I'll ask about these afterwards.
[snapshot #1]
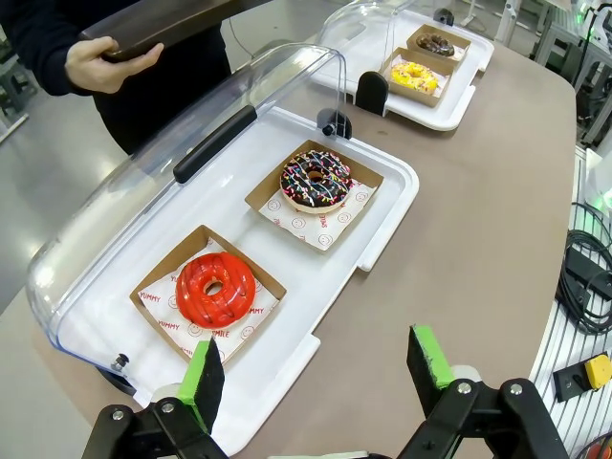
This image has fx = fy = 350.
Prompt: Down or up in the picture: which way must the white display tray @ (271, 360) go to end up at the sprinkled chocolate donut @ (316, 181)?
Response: Up.

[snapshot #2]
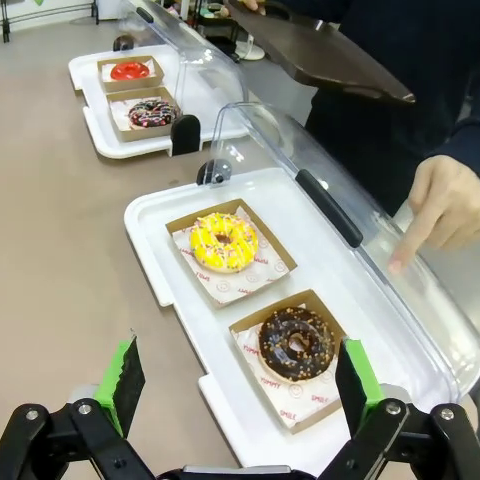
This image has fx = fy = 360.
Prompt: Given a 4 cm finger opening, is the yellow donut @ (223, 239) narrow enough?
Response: No.

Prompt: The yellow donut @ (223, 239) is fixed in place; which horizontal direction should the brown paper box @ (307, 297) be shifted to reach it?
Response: Left.

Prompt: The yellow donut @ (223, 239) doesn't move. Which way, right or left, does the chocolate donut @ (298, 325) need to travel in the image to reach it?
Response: Left.

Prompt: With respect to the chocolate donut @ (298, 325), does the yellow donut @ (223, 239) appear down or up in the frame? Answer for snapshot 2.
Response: Up.

